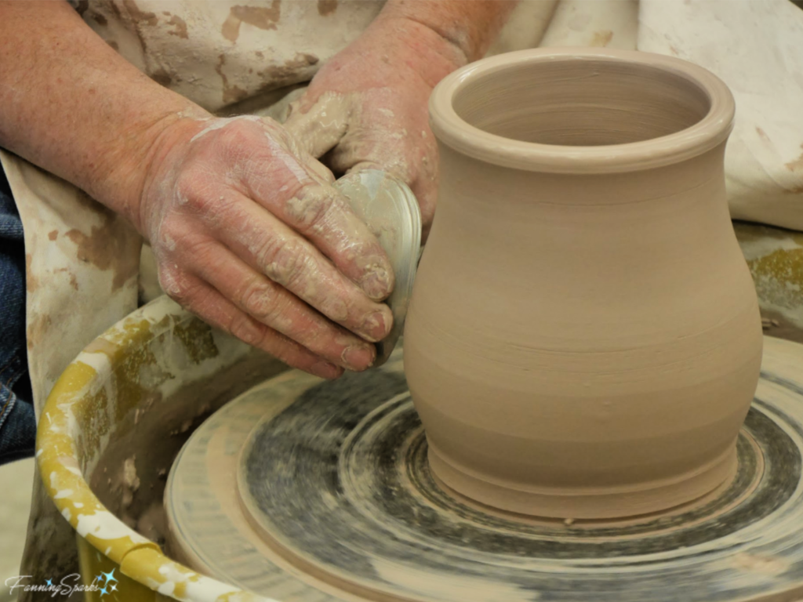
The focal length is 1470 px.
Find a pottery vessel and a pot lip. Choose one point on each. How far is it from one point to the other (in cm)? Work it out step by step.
Pottery vessel: pixel (583, 287), depth: about 62.6 cm
Pot lip: pixel (583, 154), depth: about 60.2 cm
Offset across the image: about 5.4 cm
Depth offset = 62.6 - 60.2 = 2.4 cm
Straight-line distance = sqrt(offset across the image^2 + depth offset^2) = sqrt(5.4^2 + 2.4^2) = 5.9 cm
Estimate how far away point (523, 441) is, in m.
0.648
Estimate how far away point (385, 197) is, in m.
0.732
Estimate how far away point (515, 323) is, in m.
0.634
